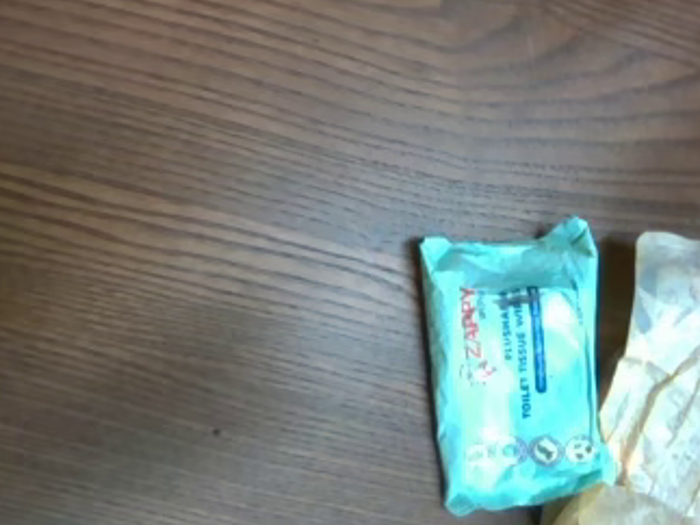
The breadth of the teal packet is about seven centimetres.
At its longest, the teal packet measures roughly twelve centimetres.
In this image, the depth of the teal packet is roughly thirty-one centimetres.
